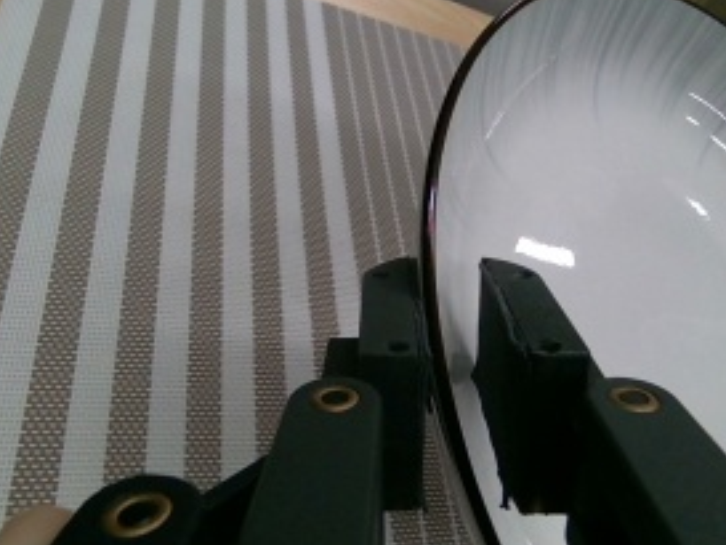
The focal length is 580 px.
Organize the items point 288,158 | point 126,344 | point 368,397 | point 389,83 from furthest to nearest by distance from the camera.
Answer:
point 389,83 → point 288,158 → point 126,344 → point 368,397

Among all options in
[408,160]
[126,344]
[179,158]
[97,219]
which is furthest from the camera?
[408,160]

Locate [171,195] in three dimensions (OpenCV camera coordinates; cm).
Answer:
(-7.6, -3.1, 23.5)

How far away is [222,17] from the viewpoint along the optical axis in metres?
0.306

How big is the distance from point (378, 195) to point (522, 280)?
19.6cm

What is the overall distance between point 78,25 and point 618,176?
238 mm

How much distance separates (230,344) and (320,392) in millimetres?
147

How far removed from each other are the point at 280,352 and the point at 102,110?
4.95 inches

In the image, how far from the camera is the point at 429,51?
14.59 inches

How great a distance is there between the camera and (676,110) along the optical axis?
6.77 inches

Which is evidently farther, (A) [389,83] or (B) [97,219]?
(A) [389,83]

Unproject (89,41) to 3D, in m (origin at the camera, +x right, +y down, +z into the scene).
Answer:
(-0.120, -0.102, 0.260)

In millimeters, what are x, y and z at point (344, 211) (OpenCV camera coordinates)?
(-8, -28, 267)

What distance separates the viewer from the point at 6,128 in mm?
222

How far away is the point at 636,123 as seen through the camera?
0.169m

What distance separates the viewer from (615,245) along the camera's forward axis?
0.156 metres

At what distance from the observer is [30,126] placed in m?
0.227

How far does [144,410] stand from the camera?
188mm

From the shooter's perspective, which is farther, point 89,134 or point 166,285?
point 89,134

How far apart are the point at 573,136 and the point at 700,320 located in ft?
0.208

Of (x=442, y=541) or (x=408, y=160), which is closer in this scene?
(x=442, y=541)

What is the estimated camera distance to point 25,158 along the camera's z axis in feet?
0.719

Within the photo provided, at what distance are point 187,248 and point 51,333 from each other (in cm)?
5.6
